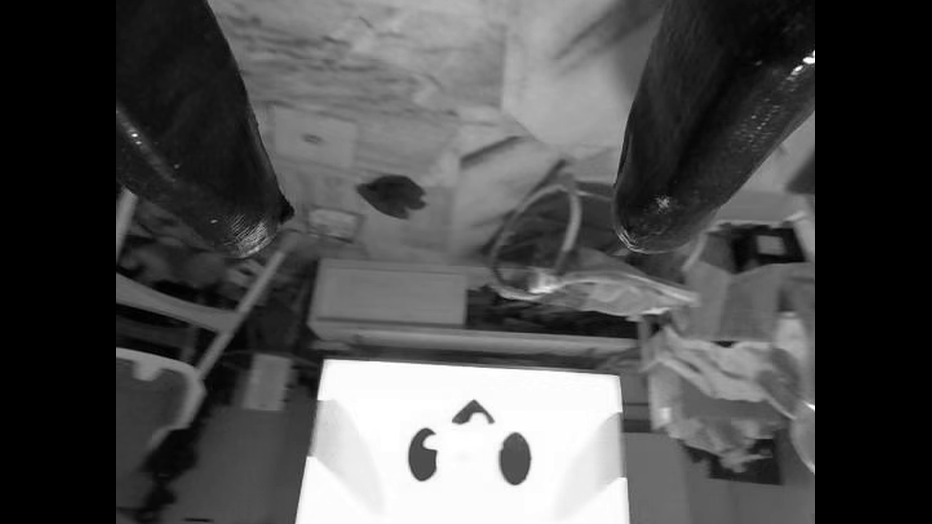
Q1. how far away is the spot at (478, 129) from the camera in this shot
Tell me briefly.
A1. Roughly 1296 millimetres.

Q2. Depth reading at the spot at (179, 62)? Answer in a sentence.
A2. The depth is 70 millimetres.

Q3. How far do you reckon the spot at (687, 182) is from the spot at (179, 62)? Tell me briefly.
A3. About 70 millimetres, straight-line.

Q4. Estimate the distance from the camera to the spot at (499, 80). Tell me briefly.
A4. Depth: 1137 millimetres.

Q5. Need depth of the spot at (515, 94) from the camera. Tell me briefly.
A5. About 1175 millimetres from the camera.

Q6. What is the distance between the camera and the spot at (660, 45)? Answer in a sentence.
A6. I'd say 76 millimetres.

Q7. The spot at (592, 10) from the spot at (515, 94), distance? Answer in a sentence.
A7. It's about 262 millimetres.

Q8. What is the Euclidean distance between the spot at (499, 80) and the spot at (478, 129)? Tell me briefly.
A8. Close to 178 millimetres.

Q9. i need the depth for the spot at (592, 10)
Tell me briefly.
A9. Depth: 962 millimetres.

